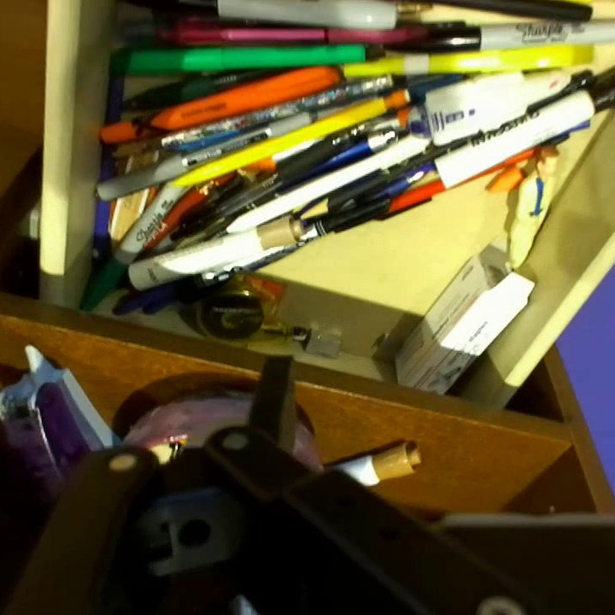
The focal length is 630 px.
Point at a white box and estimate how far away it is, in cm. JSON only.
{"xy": [482, 301], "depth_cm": 40.4}
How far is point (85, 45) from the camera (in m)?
0.28
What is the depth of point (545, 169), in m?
0.37
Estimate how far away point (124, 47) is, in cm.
32.9
